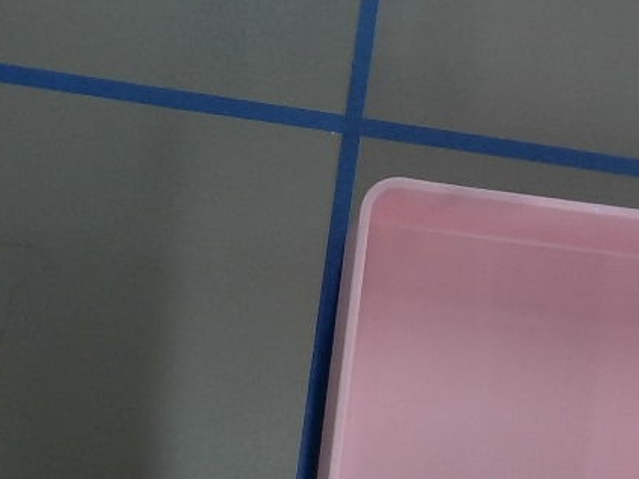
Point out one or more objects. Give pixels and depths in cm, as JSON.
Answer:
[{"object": "pink bin", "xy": [538, 404], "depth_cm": 39.4}]

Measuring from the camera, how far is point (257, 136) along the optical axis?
15.17 inches

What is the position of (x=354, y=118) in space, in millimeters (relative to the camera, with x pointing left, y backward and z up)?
(-19, -391, 67)

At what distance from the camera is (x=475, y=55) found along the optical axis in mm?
399

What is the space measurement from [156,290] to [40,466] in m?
0.112

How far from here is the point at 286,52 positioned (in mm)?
388

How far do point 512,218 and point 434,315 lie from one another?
82 millimetres

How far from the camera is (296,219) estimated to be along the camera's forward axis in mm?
386

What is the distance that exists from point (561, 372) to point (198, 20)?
281 millimetres

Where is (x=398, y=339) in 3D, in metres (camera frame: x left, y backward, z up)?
(-0.043, -0.388, -0.055)

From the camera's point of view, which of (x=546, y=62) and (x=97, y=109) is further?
(x=546, y=62)

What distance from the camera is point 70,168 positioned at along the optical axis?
374 millimetres

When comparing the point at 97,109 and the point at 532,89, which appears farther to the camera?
the point at 532,89

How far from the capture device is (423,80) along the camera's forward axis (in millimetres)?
396

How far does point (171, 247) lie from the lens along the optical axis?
0.379 m

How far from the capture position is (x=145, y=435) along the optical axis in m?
0.374

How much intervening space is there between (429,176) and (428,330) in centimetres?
8.6
